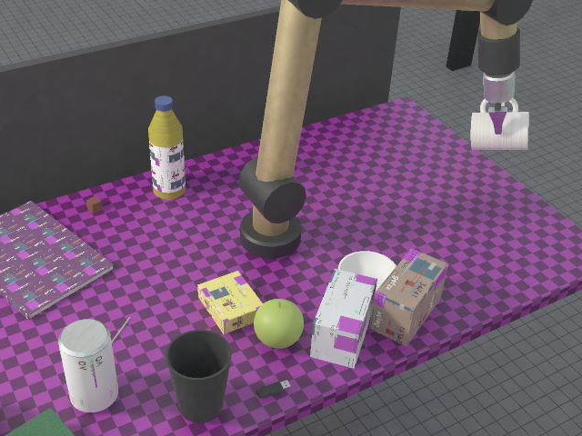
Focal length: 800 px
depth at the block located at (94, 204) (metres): 1.41
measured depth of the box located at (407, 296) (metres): 1.18
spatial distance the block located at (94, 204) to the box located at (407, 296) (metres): 0.58
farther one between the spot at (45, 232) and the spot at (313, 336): spot at (45, 232)
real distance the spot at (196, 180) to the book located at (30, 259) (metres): 0.35
